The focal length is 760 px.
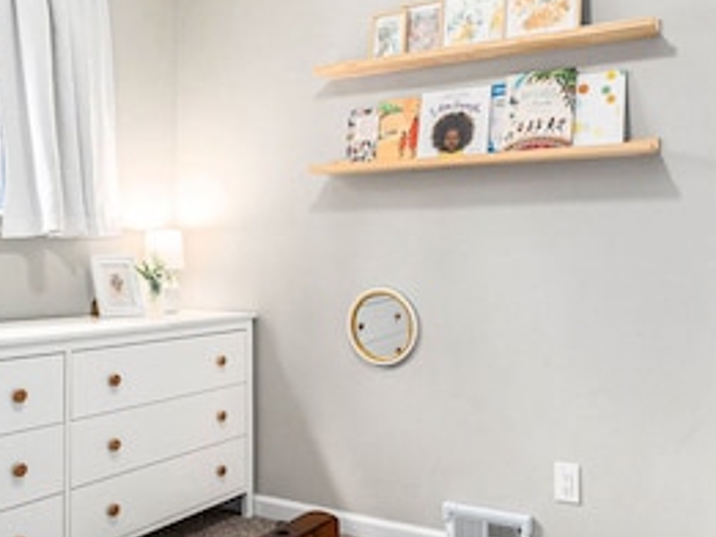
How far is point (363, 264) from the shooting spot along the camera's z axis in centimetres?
283

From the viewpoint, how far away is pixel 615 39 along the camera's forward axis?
2282 millimetres

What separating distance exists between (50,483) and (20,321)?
65 cm

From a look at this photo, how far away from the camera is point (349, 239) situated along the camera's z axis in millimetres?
2858

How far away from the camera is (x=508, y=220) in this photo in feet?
8.30

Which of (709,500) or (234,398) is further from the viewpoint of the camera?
(234,398)

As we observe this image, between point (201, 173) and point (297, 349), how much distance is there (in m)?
0.87

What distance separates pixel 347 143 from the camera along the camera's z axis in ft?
9.27

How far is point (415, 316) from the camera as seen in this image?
2.71 meters

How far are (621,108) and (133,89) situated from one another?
194 cm

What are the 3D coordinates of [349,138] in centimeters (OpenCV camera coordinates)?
(-2, -48, 280)

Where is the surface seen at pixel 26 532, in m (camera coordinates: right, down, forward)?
(-0.94, 0.75, 2.25)

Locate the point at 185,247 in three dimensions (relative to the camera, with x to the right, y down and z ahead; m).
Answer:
(-0.73, -0.09, 3.31)

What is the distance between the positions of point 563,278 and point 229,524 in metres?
1.60

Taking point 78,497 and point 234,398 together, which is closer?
point 78,497

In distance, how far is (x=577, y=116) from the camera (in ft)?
7.70

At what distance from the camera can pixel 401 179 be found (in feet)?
8.97

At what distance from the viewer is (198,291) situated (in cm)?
328

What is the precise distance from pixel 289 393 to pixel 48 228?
1.07 m

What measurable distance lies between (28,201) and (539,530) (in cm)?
205

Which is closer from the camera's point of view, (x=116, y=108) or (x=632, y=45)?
(x=632, y=45)
